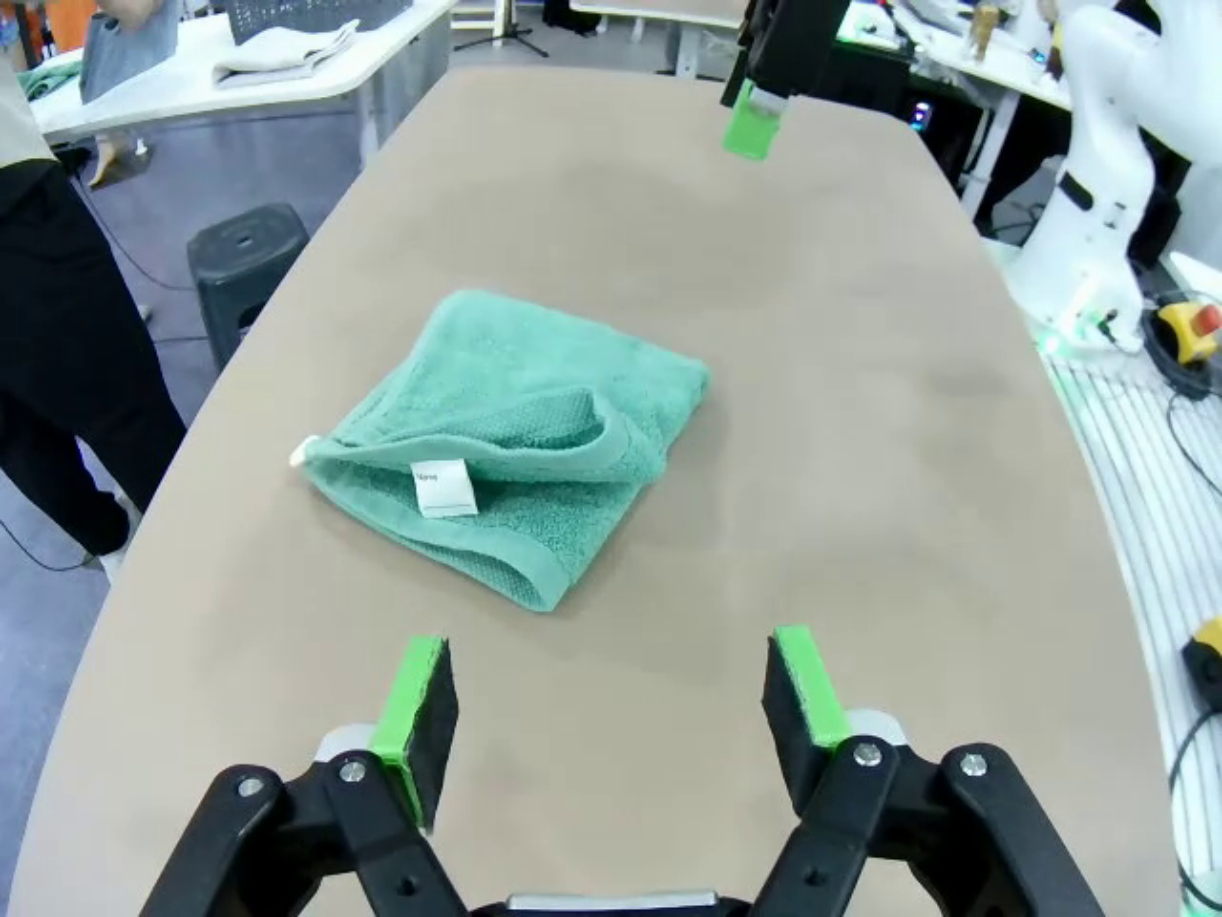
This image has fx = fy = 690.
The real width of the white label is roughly 2.8 cm.
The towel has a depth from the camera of 37.0 cm.
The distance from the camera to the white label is 34.5 cm.
